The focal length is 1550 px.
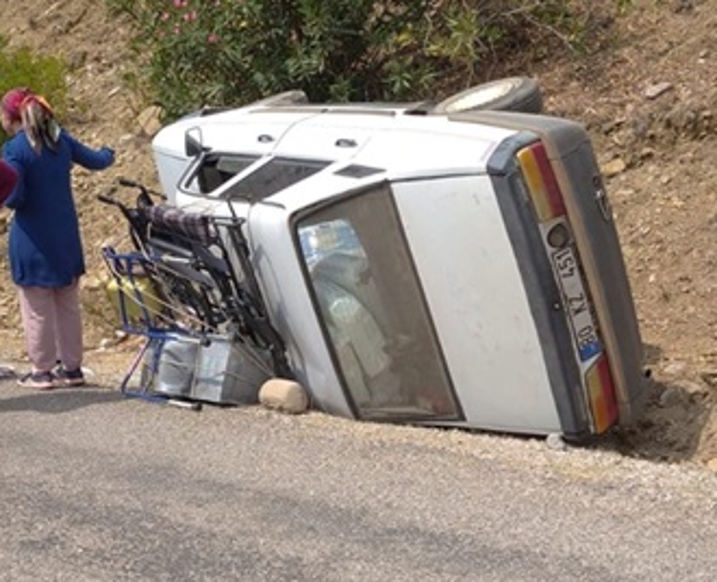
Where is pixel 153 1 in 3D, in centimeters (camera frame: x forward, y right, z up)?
(1313, -176, 249)

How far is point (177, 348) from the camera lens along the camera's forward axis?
8.36 metres

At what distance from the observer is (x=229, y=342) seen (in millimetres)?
8202

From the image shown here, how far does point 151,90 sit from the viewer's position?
13.6 metres

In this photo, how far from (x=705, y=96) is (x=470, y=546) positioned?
6182mm

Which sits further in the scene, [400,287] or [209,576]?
[400,287]

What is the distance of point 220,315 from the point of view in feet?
27.3

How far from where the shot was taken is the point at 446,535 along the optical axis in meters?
5.79

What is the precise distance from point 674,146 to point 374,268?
4122 mm

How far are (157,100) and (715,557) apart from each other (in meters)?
8.79

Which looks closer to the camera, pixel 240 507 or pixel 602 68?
pixel 240 507

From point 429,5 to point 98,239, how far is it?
3.50m

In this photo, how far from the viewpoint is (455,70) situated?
42.4ft

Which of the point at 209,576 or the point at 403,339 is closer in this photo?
the point at 209,576

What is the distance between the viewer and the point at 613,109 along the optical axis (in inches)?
456

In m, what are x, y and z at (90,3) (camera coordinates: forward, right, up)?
(18.46, -3.24, 3.47)

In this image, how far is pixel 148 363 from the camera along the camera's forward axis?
8.56 m

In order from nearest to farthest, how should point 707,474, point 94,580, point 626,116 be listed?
point 94,580
point 707,474
point 626,116

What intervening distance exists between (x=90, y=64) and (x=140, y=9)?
353 cm

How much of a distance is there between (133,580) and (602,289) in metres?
2.98

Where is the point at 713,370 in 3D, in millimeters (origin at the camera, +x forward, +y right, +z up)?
(8887, 2010, -446)

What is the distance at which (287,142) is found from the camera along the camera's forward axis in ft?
27.9

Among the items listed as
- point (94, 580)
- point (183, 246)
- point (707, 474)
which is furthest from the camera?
point (183, 246)
